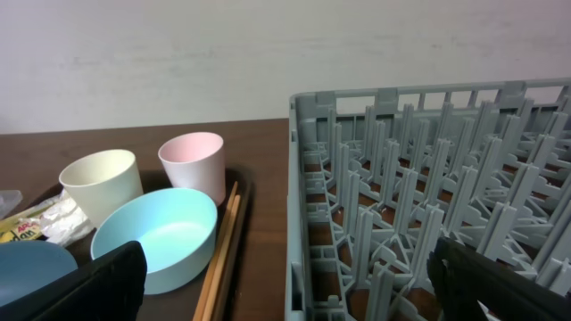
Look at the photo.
Q: Centring the light-blue bowl near (167, 218) horizontally in the frame: does it need to travel right or left?
A: right
Q: Does the gripper overshoot the large deep-blue round plate near (37, 261) with its fingertips when it advances 0.2 metres in its pointing direction? (yes/no)
A: Yes
Q: left or right: the large deep-blue round plate near (37, 261) position relative to gripper in the image?
A: left
